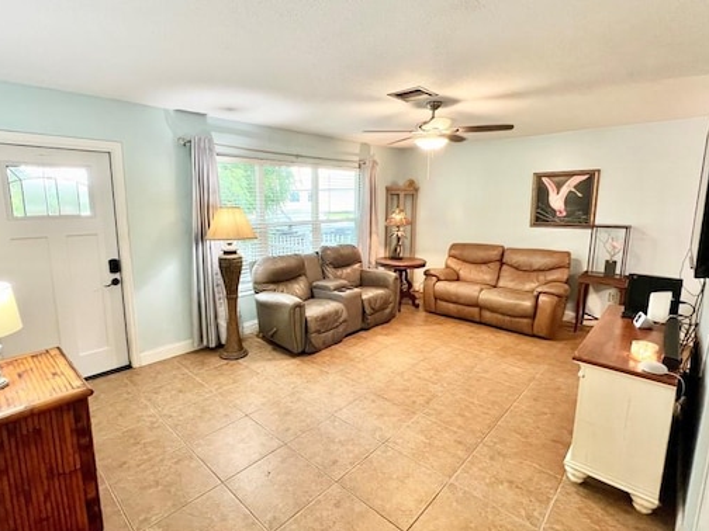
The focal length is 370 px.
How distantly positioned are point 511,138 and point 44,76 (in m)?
4.98

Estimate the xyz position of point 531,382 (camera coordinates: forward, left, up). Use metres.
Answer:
(3.24, -1.48, -0.99)

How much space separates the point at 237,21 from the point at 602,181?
444 cm

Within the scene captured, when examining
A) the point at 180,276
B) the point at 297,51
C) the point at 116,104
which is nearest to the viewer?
the point at 297,51

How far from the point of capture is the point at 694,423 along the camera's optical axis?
2.15 m

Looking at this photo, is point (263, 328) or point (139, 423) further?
point (263, 328)

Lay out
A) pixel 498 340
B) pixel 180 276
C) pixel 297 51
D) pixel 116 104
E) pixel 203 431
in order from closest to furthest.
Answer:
1. pixel 297 51
2. pixel 203 431
3. pixel 116 104
4. pixel 180 276
5. pixel 498 340

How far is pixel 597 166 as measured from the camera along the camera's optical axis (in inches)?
177

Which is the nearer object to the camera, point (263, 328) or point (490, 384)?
point (490, 384)

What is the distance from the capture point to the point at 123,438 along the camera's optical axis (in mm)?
2329

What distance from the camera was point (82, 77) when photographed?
2.35 meters

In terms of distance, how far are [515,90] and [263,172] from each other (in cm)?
268

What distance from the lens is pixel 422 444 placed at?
240 centimetres

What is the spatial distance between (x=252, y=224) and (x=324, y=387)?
2.13 metres

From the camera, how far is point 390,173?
5.99 metres

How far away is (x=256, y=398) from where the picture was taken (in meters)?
2.87

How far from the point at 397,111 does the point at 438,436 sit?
272cm

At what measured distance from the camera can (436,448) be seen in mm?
2368

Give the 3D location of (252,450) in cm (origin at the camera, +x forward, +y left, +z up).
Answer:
(228, 64, -115)

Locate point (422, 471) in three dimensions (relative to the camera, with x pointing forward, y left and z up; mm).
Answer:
(2170, -382, -1180)

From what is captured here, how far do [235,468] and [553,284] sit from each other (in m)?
3.89

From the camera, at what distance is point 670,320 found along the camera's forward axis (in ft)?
7.52

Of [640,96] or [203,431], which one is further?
[640,96]
